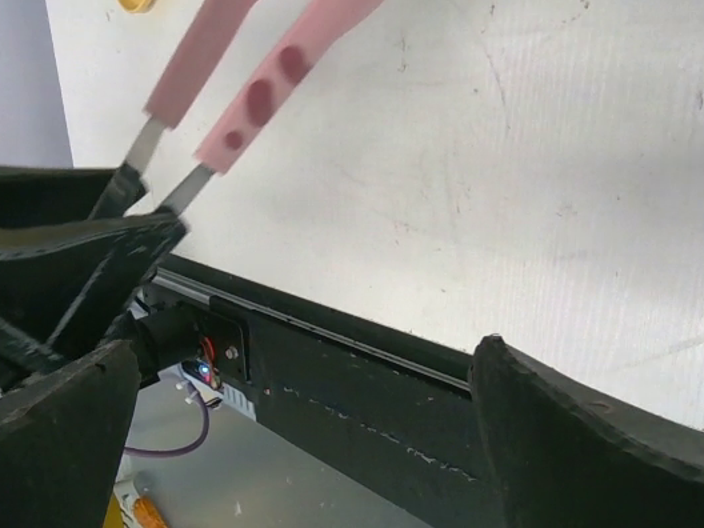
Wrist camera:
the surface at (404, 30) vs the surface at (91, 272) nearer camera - The surface at (91, 272).
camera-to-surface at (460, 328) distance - 408 mm.
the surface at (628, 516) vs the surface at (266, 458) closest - The surface at (628, 516).
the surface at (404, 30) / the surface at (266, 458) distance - 462 mm.
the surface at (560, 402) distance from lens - 100 mm.
